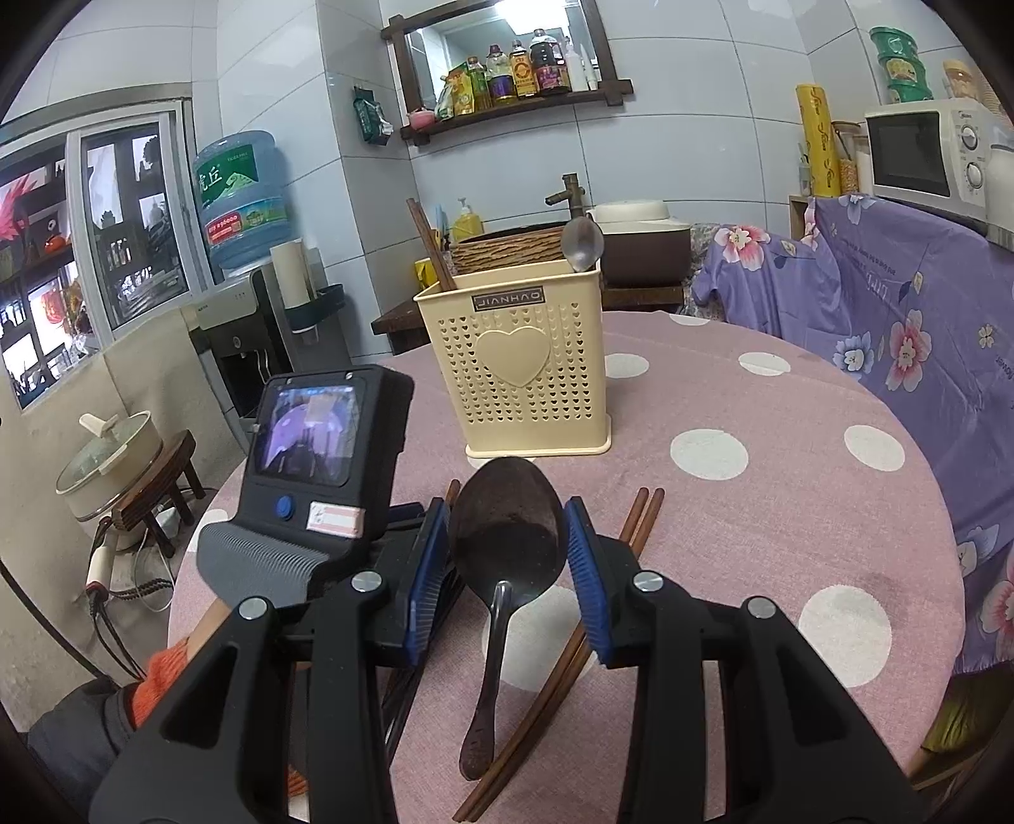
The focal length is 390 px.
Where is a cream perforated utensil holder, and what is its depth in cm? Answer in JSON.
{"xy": [515, 338], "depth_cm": 28.6}
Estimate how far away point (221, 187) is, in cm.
68.5
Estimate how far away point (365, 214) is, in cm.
95.5
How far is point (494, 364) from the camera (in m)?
0.302
